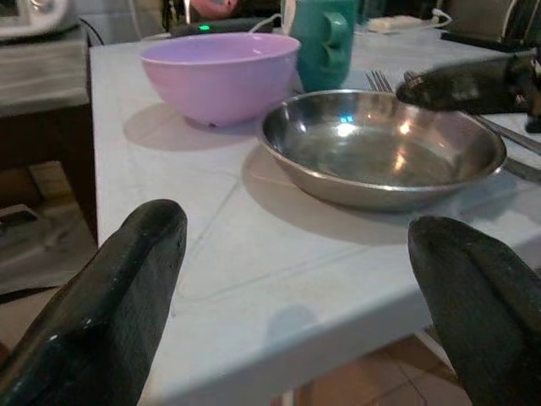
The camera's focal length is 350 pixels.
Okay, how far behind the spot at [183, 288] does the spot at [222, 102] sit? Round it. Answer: 0.11 m
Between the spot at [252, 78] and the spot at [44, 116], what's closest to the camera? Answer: the spot at [252, 78]
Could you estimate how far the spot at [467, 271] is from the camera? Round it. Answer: 0.07 m
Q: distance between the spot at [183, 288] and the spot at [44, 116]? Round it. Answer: 0.38 m
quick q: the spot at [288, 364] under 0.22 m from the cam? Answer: yes
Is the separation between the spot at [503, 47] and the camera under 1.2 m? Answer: yes
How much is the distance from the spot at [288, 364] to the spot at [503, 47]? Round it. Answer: 0.65 m
